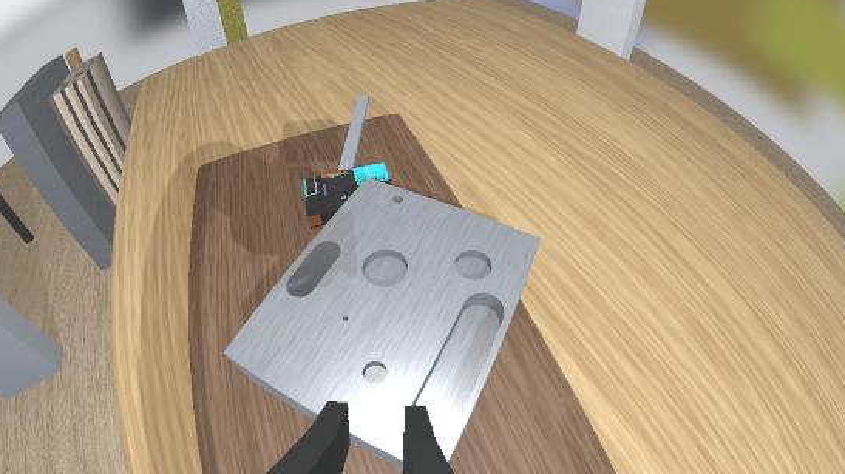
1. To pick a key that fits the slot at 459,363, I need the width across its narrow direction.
3 centimeters
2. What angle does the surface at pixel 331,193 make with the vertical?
90°
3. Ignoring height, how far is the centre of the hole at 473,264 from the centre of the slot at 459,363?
8 centimeters
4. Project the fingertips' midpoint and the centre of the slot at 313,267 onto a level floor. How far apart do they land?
15 centimeters
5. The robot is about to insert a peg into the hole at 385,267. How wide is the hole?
3 centimeters
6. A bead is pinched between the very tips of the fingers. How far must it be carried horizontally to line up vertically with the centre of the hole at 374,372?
6 centimeters
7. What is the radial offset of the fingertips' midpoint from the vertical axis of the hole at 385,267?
14 centimeters
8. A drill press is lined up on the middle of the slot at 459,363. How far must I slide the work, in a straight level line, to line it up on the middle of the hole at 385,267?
9 centimeters
